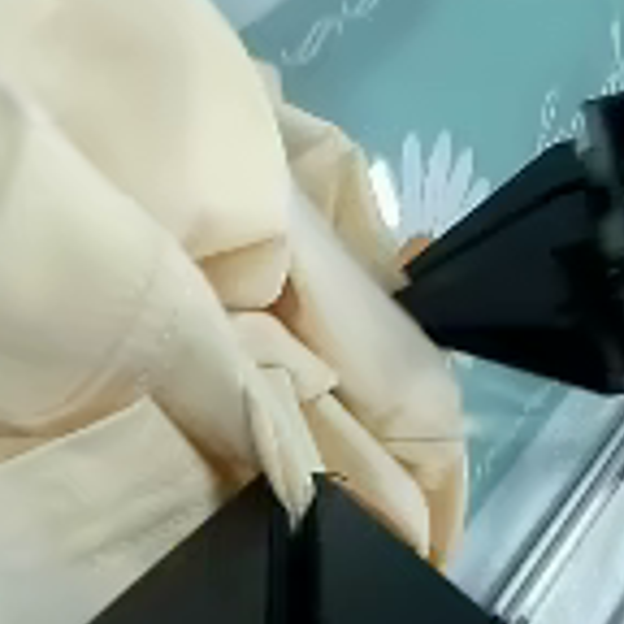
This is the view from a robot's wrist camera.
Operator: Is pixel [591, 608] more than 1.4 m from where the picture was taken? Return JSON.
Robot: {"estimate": false}
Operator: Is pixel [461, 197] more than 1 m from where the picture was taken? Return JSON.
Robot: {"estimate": false}
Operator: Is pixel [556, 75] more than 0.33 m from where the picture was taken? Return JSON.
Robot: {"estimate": true}
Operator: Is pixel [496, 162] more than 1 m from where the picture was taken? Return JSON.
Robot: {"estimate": false}
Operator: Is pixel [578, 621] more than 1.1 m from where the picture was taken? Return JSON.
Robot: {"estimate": false}
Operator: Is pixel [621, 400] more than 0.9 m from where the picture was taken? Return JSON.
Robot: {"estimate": false}
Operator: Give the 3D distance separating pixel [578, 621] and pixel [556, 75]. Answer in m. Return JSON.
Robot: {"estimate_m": 0.309}
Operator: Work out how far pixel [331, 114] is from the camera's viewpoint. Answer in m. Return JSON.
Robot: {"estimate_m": 0.385}
